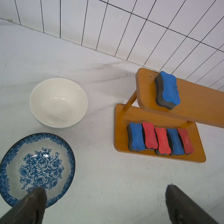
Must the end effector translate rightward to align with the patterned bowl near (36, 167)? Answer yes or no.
no
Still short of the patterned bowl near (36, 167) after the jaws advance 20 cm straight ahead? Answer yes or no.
no
